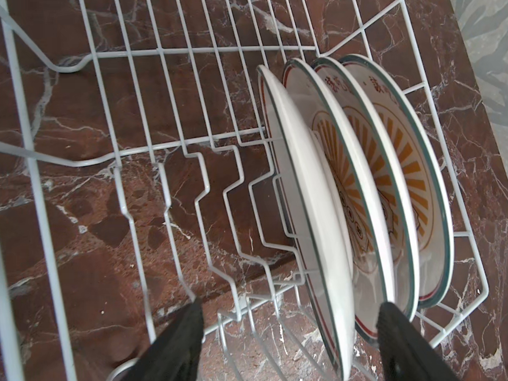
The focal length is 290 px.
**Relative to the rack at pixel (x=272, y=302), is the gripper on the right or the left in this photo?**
right

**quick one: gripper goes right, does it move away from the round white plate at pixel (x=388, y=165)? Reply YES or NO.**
NO

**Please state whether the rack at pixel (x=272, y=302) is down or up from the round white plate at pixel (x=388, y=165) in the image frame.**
down

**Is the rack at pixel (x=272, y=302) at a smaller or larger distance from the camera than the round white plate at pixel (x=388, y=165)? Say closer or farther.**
farther

